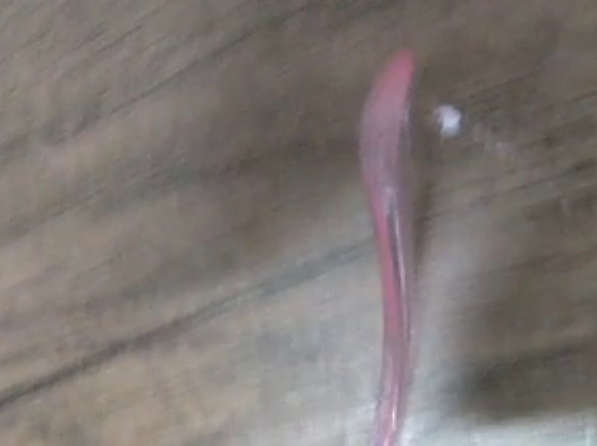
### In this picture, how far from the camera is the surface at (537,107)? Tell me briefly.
The depth is 0.092 m.

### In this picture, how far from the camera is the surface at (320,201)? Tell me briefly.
The depth is 0.103 m.

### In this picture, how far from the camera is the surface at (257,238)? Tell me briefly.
The depth is 0.108 m.

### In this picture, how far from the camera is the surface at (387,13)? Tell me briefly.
The depth is 0.093 m.

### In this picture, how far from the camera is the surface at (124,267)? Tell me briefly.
The depth is 0.116 m.

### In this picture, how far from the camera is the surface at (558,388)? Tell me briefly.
The depth is 0.102 m.

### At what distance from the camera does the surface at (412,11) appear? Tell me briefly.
It's roughly 0.092 m from the lens.

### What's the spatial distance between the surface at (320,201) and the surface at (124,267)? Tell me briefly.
~0.032 m

